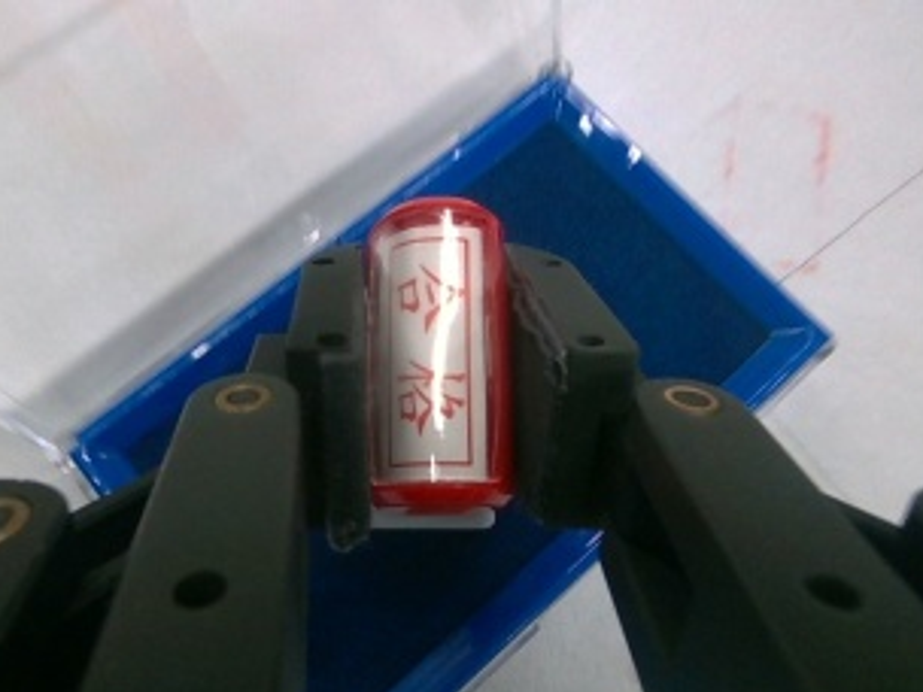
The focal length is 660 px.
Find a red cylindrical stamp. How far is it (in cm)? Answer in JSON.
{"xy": [435, 253], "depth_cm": 10.1}
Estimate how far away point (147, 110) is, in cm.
16.3
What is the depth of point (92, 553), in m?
0.072
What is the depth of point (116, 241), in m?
0.154
